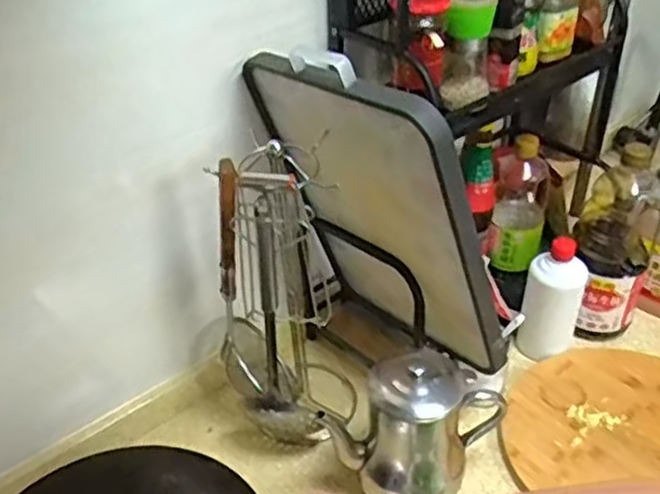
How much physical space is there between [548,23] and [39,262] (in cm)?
71.1

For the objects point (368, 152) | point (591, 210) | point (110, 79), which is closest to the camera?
point (368, 152)

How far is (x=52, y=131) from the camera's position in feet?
2.70

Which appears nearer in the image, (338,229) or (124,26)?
(124,26)

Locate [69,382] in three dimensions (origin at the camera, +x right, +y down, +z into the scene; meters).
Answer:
(-0.349, 0.182, 0.974)

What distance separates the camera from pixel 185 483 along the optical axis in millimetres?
708

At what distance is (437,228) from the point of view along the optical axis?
0.71 meters

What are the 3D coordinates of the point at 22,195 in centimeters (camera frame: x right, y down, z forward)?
(-35.6, -5.9, 85.6)

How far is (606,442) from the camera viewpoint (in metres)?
0.86

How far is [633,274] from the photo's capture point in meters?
0.98

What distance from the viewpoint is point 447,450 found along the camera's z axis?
0.78 meters

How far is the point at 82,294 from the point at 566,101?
763 millimetres

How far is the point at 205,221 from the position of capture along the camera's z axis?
2.759 ft

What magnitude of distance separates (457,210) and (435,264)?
0.368ft

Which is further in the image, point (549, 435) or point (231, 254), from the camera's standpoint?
point (549, 435)

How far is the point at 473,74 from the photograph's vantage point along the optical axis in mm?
885

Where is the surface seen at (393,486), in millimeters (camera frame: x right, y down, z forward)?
(69, 262, 767)

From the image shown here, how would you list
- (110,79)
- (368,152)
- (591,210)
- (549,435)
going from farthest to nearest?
1. (591,210)
2. (549,435)
3. (110,79)
4. (368,152)

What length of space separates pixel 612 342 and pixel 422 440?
0.44 meters

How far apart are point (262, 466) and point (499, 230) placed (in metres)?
0.49

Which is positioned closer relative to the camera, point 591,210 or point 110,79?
point 110,79

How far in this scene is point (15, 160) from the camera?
83.3cm

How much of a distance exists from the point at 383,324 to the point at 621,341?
352 mm
